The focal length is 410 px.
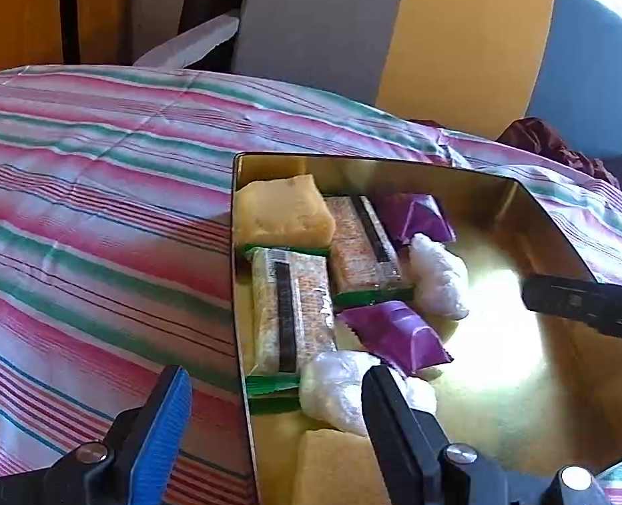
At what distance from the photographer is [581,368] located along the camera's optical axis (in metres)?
0.273

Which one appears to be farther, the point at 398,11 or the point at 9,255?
the point at 398,11

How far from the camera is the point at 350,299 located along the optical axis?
0.892ft

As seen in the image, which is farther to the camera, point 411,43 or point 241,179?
point 411,43

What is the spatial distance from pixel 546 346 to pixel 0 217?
0.471 meters

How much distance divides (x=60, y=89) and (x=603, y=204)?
77.8 cm

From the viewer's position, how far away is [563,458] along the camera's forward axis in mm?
217

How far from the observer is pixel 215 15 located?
3.108ft

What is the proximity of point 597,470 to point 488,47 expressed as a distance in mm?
924

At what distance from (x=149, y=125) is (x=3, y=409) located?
0.339 metres

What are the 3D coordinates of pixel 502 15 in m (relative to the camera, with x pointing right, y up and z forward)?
(0.470, 0.567, 0.790)

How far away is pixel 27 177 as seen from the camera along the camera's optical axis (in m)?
0.325

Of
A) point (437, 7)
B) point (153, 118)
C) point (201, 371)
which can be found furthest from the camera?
point (437, 7)

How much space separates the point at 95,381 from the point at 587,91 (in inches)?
45.69

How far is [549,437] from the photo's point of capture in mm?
228

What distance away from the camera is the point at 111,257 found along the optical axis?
10.87 inches

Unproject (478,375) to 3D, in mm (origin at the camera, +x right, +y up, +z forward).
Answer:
(116, -83, 257)

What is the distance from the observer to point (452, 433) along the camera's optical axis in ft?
0.732

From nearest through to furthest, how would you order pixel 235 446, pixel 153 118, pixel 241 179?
1. pixel 235 446
2. pixel 241 179
3. pixel 153 118

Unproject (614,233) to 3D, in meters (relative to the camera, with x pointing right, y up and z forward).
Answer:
(0.420, 0.029, 0.453)

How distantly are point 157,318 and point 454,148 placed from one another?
482 millimetres

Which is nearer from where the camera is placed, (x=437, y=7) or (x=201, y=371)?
(x=201, y=371)

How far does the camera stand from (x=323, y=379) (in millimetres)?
189
